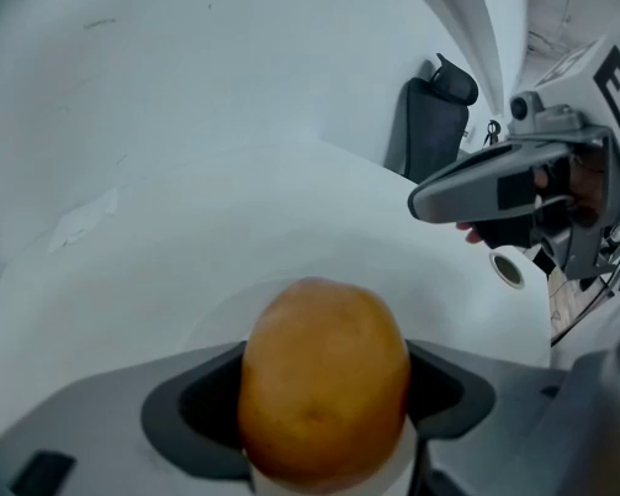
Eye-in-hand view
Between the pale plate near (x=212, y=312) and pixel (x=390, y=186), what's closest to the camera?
the pale plate near (x=212, y=312)

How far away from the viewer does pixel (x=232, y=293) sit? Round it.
approx. 0.15 m

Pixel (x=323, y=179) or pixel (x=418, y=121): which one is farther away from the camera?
pixel (x=418, y=121)

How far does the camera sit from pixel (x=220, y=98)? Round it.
approx. 0.28 m

